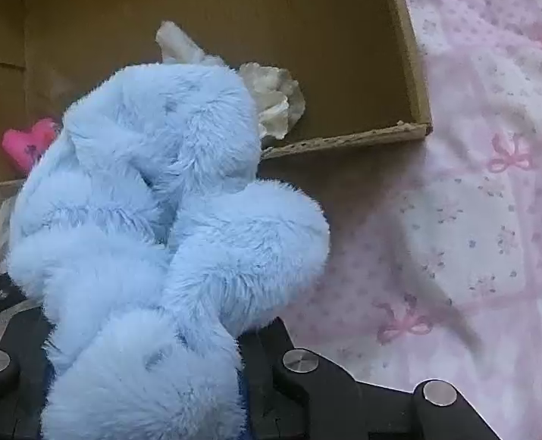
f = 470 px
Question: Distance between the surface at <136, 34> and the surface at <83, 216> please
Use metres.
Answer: 0.23 m.

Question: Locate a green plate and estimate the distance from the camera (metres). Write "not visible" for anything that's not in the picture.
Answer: not visible

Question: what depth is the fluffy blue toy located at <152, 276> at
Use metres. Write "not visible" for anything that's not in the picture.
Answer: 0.08 m.

